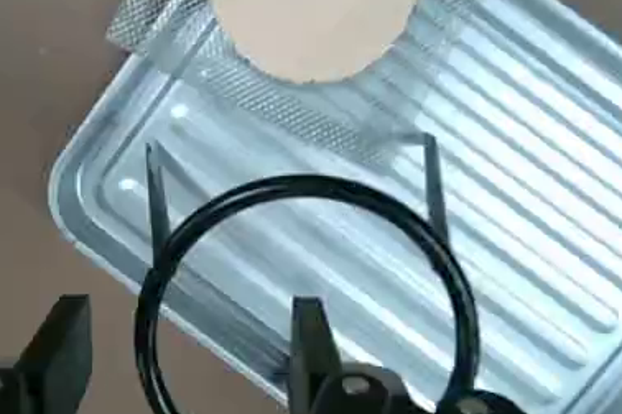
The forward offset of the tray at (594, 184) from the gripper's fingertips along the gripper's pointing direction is 4.4in.
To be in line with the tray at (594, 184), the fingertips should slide 6.2in right.
